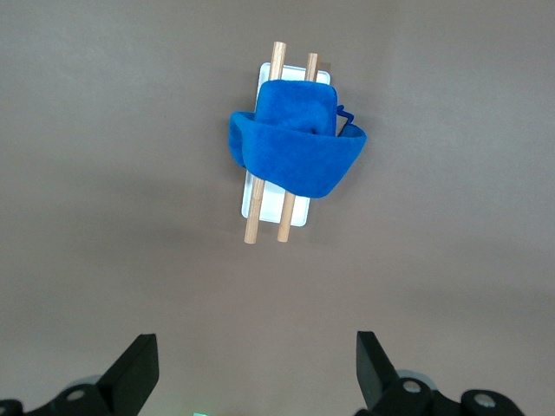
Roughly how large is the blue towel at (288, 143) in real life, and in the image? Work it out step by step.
True span ≈ 13.5 cm
Opposite edges: (263, 179), (330, 86)
Span in the image = √((330 - 263)² + (179 - 86)²) = 115 px
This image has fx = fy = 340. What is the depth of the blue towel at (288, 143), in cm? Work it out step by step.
Depth = focal length × true span / span in the image = 340 × 13.5 / 115 = 39.9 cm
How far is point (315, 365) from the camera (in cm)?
60.1
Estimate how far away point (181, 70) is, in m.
0.512
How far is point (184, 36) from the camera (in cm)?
50.2
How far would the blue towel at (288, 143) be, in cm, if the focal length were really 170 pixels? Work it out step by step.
Depth = focal length × true span / span in the image = 170 × 13.5 / 115 = 20.0 cm
